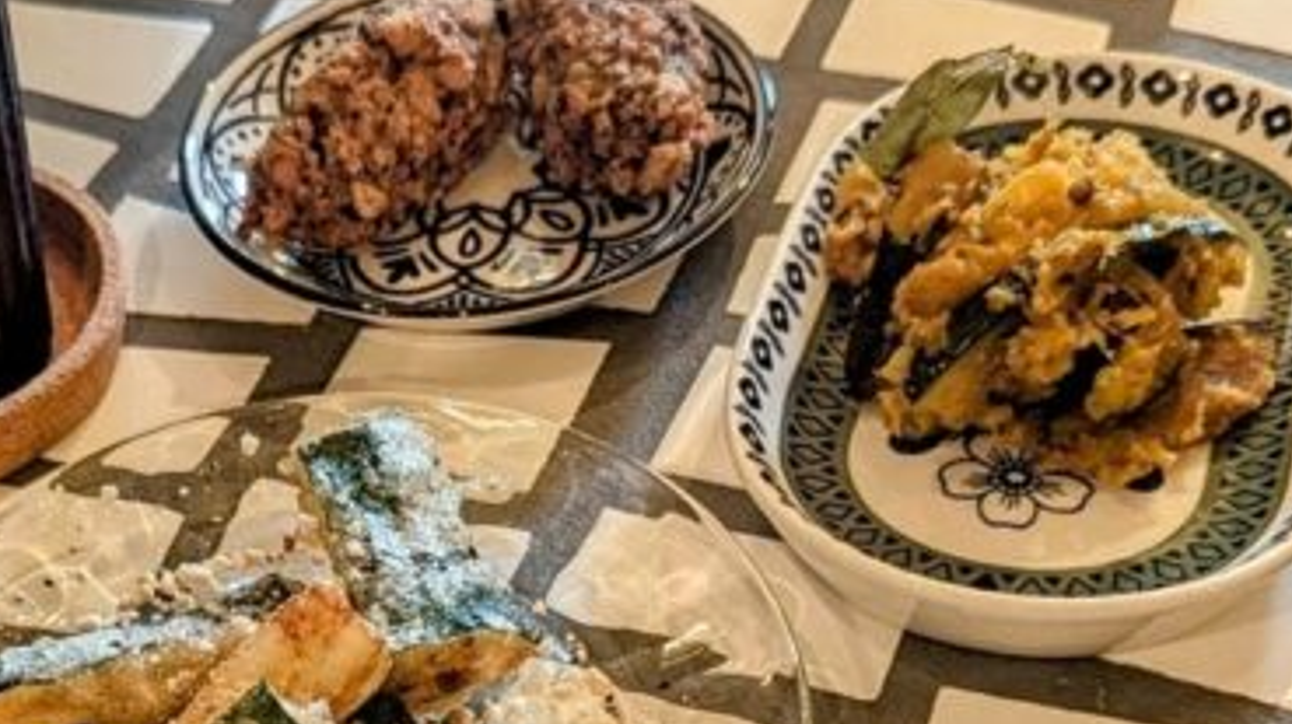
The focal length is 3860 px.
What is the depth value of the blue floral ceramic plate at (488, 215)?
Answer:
Estimated at 71.4 cm.
